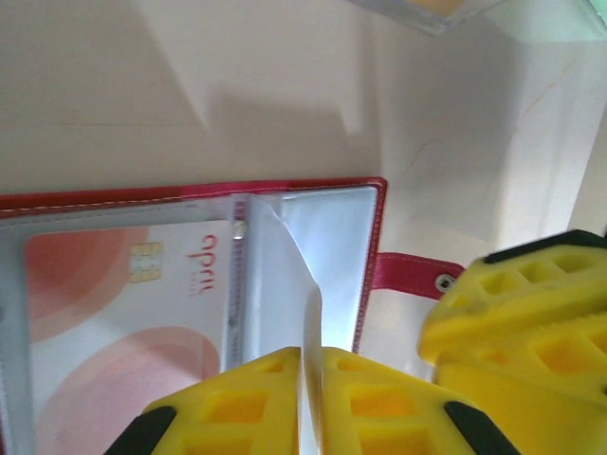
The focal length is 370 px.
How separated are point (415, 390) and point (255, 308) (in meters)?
0.078

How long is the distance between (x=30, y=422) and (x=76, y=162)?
0.223 feet

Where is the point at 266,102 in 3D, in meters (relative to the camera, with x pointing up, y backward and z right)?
(0.041, -0.123, -0.013)

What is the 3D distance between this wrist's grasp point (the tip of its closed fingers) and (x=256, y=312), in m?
0.048

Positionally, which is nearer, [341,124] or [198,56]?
[198,56]

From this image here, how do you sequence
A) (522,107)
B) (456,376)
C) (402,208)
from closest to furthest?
(456,376), (402,208), (522,107)

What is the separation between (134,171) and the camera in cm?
10.1

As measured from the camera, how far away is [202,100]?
4.27 inches

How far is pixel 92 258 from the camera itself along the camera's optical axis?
95 mm

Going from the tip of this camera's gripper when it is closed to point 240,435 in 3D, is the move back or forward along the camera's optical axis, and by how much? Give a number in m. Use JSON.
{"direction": "back", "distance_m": 0.035}

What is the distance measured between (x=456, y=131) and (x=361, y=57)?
9.7 centimetres

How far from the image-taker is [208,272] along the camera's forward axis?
0.394 ft

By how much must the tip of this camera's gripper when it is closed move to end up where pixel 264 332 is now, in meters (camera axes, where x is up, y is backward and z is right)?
(-0.004, -0.045, -0.016)

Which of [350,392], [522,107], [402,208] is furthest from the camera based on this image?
[522,107]

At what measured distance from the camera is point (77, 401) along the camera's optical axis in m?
0.102

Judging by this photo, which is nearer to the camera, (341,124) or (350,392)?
(350,392)

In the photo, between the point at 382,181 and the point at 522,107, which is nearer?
the point at 382,181

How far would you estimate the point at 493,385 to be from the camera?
0.296ft

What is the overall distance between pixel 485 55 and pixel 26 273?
0.240 metres

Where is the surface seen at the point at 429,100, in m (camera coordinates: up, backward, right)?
(0.064, -0.188, 0.063)

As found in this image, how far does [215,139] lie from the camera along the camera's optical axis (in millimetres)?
115

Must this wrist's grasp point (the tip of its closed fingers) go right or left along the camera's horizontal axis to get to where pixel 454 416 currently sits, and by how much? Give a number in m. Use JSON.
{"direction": "right", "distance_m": 0.023}

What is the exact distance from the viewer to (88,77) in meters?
0.088

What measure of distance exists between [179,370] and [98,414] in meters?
0.025

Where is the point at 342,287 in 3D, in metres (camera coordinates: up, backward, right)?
(-0.029, -0.176, 0.018)

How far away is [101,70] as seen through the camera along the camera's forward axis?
3.51 inches

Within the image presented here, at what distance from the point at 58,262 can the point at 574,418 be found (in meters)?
0.122
